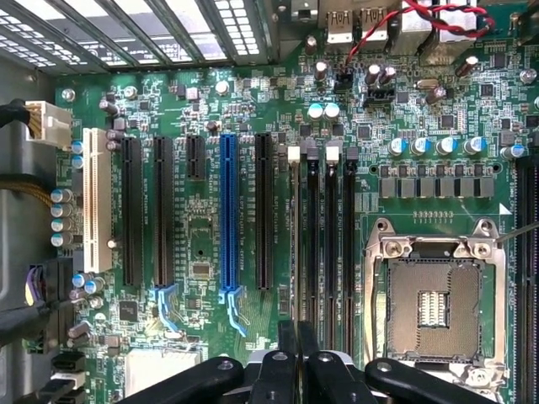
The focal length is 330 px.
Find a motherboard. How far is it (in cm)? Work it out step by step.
Pixel: (237, 201)
Opposite edges: (54, 205), (516, 204)
Size in the image = sqrt((516 - 54)^2 + (205 - 204)^2) = 462 px
True size ≈ 27.1 cm
Depth = focal length * true size / size in the image = 330 * 27.1 / 462 = 19.4 cm
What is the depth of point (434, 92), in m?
0.177
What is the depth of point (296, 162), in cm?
18.0
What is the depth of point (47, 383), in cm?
20.1
